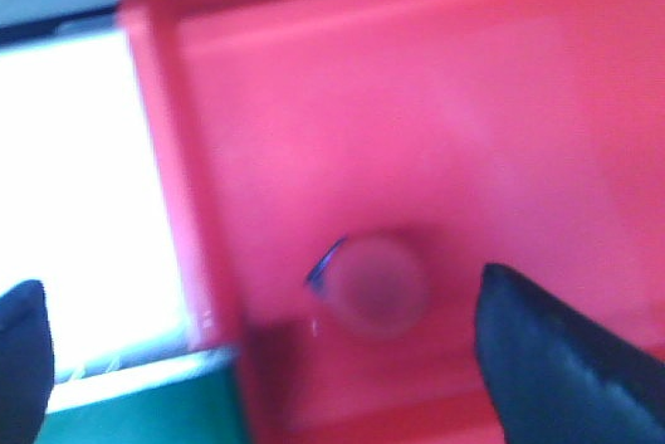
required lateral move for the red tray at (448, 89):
right
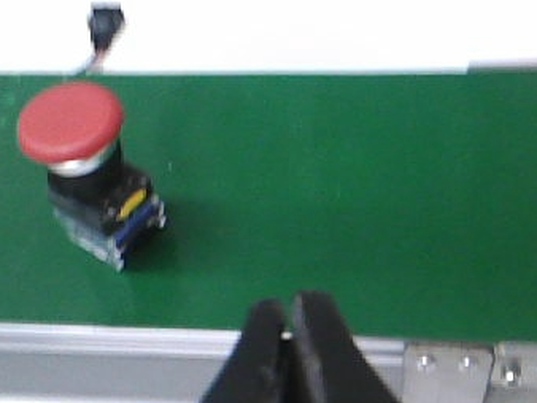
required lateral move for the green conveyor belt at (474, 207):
right
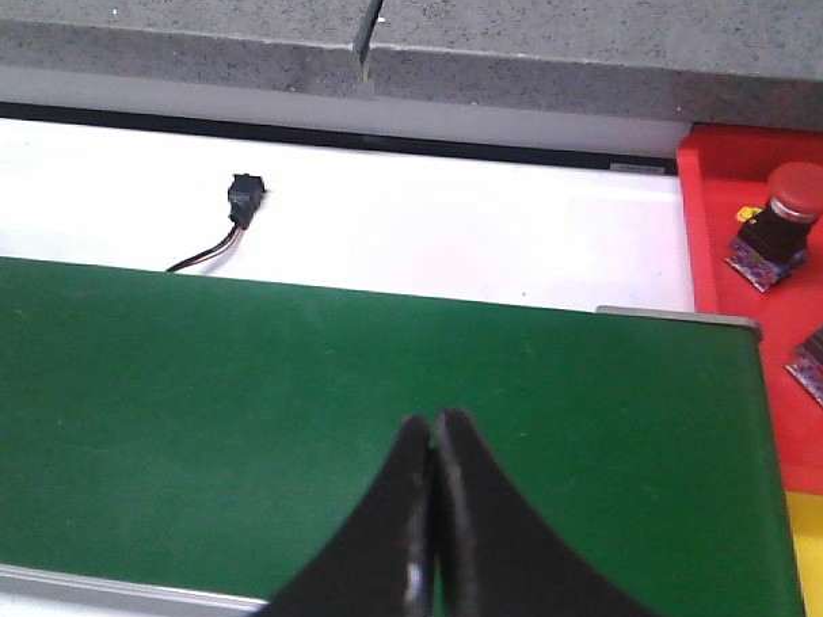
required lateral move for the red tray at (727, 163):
right
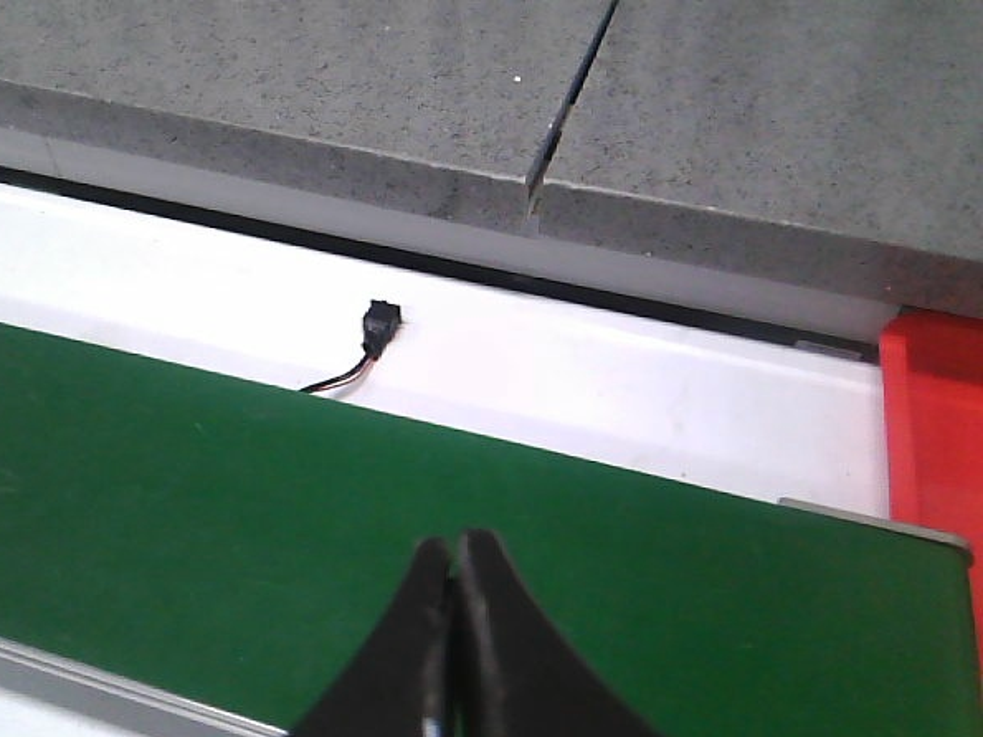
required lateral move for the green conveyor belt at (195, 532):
left
